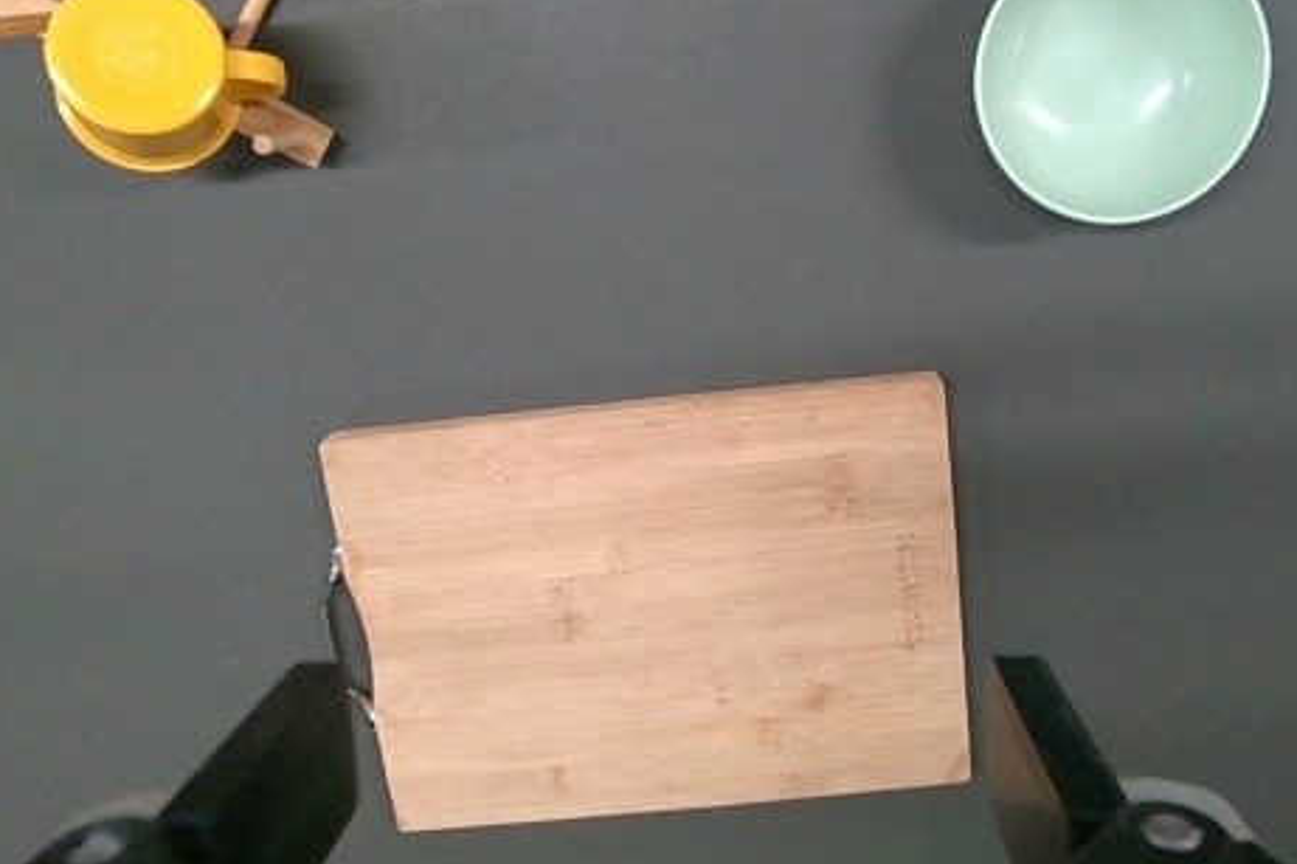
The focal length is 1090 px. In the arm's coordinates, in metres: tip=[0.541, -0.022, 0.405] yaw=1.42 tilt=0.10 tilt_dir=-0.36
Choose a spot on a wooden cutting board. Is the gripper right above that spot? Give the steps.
Wooden cutting board: pixel (668, 600)
Going straight down, the gripper lands at: (738, 292)
Error right in the image ≈ -0.041 m
Error up in the image ≈ -0.167 m
Image right, in the arm's axes = (cos(yaw), sin(yaw)) = (cos(1.42), sin(1.42)) = (0.150, 0.989)
Image up, in the arm's axes = (-sin(yaw), cos(yaw)) = (-0.989, 0.150)
Move = error right * image right + error up * image up = -0.041 * (0.150, 0.989) + (-0.167) * (-0.989, 0.150) = (0.159, -0.066) m
Goal = tip + move = (0.541, -0.022) + (0.159, -0.066) = (0.700, -0.088) m
Distance to move = sqrt(0.159^2 + (-0.066)^2) = 0.172 m
Lined up (within 0.02 m)? 0.172 >= 0.02, so no
